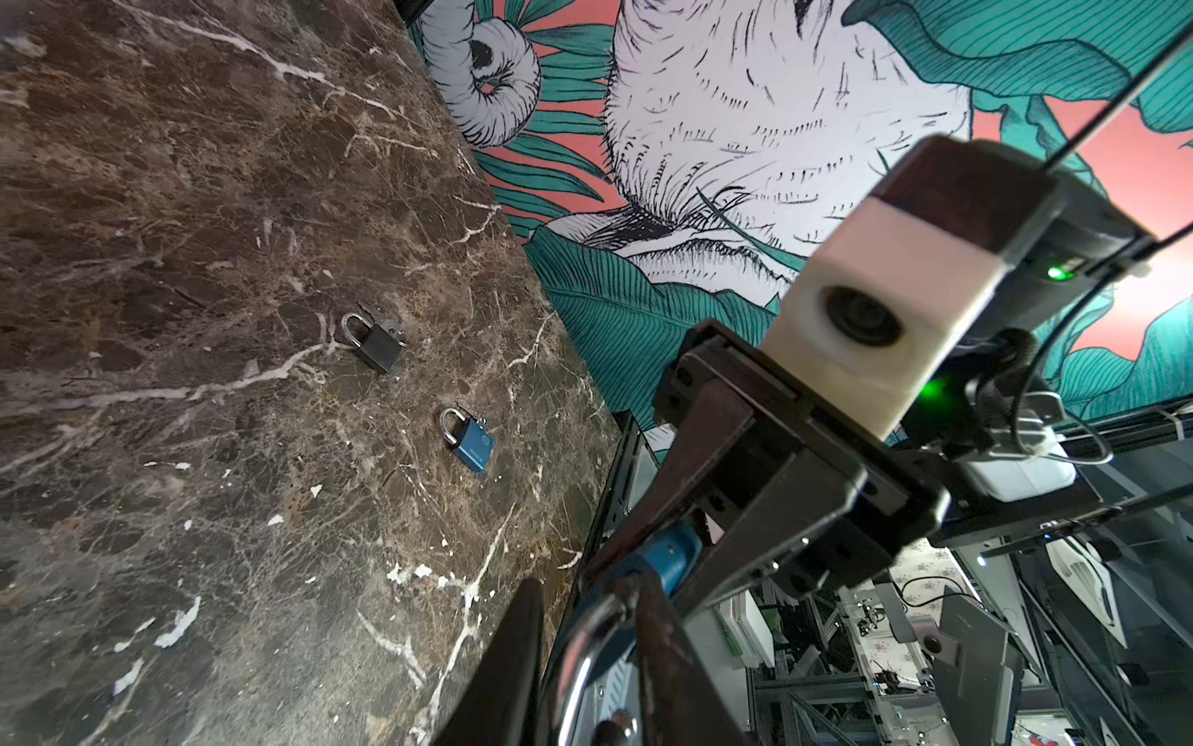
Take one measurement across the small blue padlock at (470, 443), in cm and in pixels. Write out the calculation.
Real size ≈ 6.2 cm
Edges: (454, 408), (483, 470)
Size in the image = √((483 - 454)² + (470 - 408)²) = 68 px
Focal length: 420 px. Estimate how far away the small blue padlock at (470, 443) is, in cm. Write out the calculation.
Distance from the camera = focal length · real size / size in the image = 420 · 6.2 / 68 = 38.3 cm
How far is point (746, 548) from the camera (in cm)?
12.7
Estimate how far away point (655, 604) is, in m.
0.081
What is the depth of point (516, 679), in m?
0.065
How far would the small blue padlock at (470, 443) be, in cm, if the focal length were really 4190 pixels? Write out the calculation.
Distance from the camera = focal length · real size / size in the image = 4190 · 6.2 / 68 = 382.0 cm
